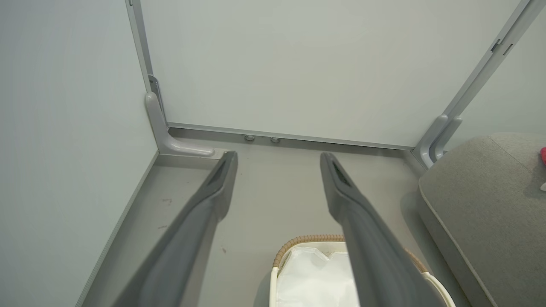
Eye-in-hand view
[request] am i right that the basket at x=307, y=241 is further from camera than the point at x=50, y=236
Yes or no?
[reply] Yes
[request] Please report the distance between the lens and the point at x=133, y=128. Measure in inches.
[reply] Estimated at 17.2 in.
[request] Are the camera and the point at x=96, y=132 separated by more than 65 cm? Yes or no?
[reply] No
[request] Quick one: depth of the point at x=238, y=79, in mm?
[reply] I'd say 593 mm.
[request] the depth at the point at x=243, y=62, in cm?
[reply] Approximately 56.1 cm.
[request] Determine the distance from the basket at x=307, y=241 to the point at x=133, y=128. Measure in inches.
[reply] 16.7 in or so.
